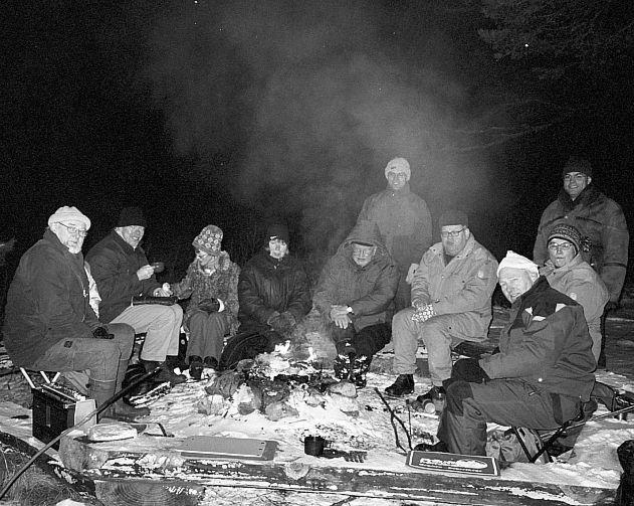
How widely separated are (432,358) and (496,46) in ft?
19.5

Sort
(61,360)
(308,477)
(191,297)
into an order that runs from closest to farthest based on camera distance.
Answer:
(308,477), (61,360), (191,297)

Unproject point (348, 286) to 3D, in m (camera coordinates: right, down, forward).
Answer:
(0.33, 0.35, 5.64)

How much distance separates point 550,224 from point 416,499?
3.36m

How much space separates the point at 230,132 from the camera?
49.1 ft

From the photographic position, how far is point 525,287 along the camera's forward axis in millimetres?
3641

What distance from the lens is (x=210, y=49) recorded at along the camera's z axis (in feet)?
40.2

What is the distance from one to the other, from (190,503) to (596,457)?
8.28 ft

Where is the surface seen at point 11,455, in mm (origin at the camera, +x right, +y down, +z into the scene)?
(-1986, 1313, 3479)

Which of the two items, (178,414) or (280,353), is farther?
(280,353)

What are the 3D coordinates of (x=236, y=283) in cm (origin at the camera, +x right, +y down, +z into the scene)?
(-84, 32, 562)

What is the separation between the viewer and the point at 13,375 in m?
4.77

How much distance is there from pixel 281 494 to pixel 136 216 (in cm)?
291

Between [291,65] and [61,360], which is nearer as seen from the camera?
[61,360]

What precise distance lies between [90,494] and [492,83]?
10.9 m

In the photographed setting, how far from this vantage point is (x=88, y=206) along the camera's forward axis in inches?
567

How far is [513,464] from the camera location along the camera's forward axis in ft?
10.1

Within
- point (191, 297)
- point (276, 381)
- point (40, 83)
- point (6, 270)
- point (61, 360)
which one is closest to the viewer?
point (61, 360)

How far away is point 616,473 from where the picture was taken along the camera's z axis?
3078 millimetres

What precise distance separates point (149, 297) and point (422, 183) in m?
9.16

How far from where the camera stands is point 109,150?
611 inches

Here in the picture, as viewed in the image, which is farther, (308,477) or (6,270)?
(6,270)

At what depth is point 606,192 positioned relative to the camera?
1446 cm
